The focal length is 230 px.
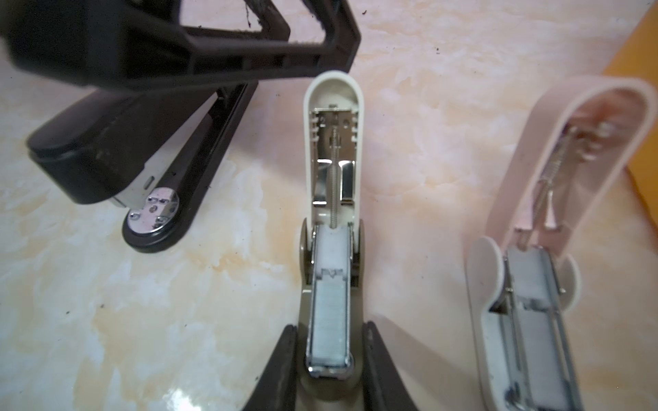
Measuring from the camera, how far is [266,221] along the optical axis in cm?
13.2

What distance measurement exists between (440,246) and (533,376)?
2.11 inches

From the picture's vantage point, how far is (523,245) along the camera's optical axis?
0.090 metres

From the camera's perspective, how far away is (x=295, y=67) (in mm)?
79

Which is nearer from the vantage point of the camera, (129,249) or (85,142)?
(85,142)

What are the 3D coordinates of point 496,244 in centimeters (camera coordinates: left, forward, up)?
(-6.5, 8.9, -1.4)

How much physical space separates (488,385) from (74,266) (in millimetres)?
208

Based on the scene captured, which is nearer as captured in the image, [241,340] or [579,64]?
[241,340]

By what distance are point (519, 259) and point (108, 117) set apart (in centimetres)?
17.5

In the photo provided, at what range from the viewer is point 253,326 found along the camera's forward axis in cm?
10.5

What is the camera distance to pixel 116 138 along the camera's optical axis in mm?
97

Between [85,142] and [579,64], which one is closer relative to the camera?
[85,142]

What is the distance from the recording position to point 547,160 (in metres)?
0.073

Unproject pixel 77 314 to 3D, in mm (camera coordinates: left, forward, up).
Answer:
(126, 115, -51)

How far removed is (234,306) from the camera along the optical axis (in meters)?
0.110

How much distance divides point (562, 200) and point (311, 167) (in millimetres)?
90

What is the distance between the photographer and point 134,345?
0.106 m

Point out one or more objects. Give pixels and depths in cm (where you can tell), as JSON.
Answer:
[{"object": "black stapler", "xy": [143, 170], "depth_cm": 11.2}, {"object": "beige stapler", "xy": [333, 149]}, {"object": "pink stapler", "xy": [526, 285], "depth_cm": 8.6}]
